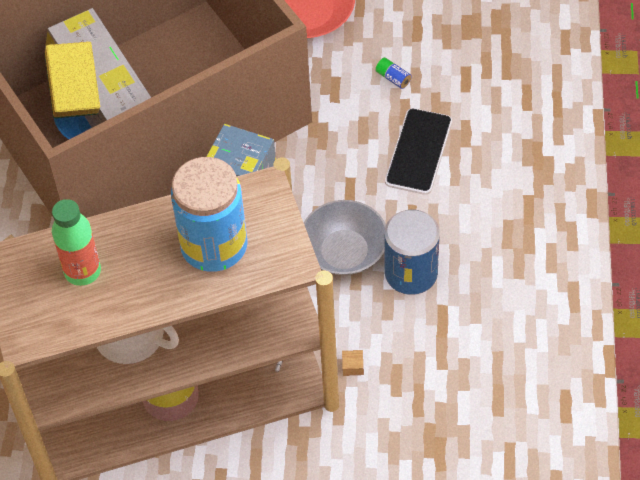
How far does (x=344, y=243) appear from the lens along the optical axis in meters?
2.430

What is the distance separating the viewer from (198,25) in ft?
8.713

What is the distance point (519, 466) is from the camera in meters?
2.239

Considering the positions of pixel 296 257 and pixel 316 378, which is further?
pixel 316 378

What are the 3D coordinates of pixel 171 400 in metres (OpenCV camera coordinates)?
(-0.192, 0.207, 2.228)

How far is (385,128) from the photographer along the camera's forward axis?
254.1cm

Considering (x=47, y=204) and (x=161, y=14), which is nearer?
(x=47, y=204)

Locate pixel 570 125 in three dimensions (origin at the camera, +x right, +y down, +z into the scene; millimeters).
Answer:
(368, -168, 2533)

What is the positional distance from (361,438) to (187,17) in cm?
76.9

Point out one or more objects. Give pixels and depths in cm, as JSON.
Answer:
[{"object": "can", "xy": [411, 251], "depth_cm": 229.4}, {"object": "bowl", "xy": [346, 236], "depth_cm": 243.6}]

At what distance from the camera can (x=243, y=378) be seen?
7.587 ft

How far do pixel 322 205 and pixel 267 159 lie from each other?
162 mm

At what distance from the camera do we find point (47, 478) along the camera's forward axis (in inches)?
86.56

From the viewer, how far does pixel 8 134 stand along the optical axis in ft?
8.081

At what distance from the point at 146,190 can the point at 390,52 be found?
45.0cm

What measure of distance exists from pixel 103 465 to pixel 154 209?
37.9 cm

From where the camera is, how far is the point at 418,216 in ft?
7.622

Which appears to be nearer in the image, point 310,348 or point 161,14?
point 310,348
